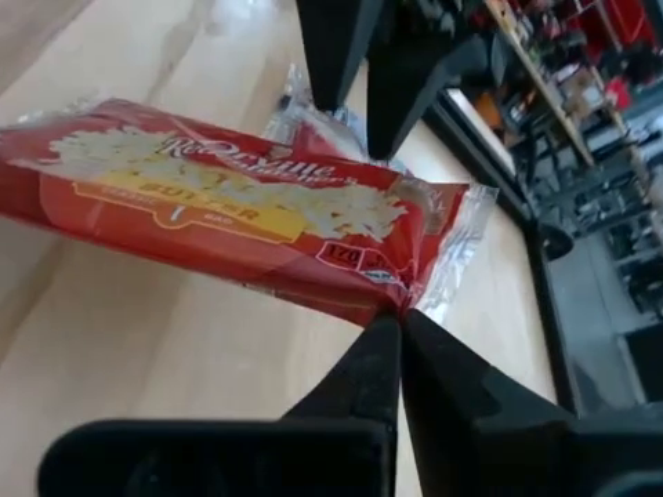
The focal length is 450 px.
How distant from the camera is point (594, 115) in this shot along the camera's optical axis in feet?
10.847

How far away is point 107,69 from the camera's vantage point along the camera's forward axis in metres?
0.213

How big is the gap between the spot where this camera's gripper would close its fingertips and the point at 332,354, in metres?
0.149

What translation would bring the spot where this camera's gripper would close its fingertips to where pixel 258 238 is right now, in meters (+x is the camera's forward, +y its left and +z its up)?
(0.010, 0.034, 0.022)

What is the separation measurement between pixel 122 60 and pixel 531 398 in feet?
0.775

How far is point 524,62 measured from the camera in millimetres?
2698

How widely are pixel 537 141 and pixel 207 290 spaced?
3753 millimetres

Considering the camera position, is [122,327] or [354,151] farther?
[354,151]

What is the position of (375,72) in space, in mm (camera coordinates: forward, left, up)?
(216, -21, 86)

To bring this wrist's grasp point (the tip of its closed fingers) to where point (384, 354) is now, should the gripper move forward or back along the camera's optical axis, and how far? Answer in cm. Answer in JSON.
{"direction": "back", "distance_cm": 3.0}

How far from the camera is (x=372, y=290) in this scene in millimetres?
108

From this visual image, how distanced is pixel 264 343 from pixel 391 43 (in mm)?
160

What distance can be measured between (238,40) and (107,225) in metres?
0.225

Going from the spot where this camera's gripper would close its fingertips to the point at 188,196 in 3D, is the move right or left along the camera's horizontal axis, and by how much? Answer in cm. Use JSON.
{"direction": "left", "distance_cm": 5.6}

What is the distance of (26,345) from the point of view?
0.149m

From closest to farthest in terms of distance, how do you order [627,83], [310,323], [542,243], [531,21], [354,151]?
[310,323], [354,151], [542,243], [531,21], [627,83]

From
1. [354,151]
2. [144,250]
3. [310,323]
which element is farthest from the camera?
[354,151]

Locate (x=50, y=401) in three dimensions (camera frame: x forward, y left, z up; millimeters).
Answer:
(148, 92, -50)

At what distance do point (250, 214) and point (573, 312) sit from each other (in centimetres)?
403.4

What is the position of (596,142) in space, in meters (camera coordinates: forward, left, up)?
(3.325, -2.033, 0.812)

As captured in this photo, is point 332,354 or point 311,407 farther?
point 332,354

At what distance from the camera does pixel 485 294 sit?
0.440 metres

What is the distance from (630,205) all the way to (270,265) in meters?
4.127

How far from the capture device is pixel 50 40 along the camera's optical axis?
198mm

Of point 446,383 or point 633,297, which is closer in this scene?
point 446,383

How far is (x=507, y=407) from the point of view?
2.33 inches

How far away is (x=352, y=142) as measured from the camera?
0.334m
